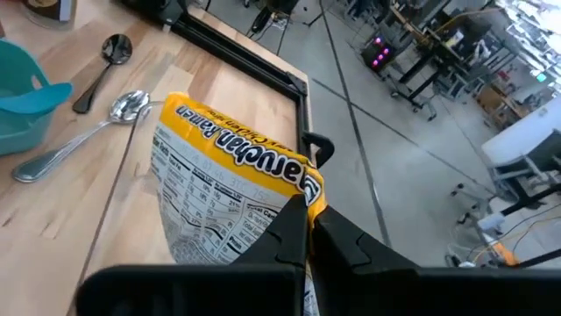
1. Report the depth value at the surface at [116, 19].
490 millimetres
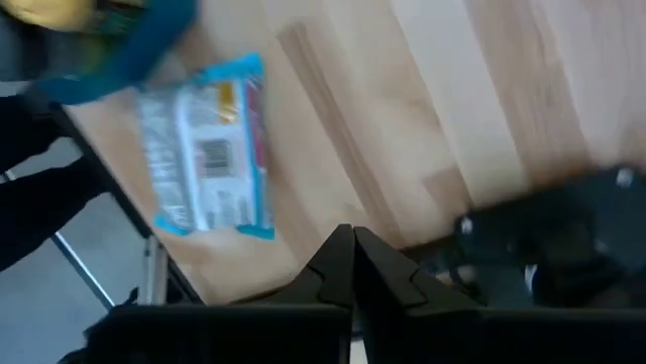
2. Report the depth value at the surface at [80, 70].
231 millimetres
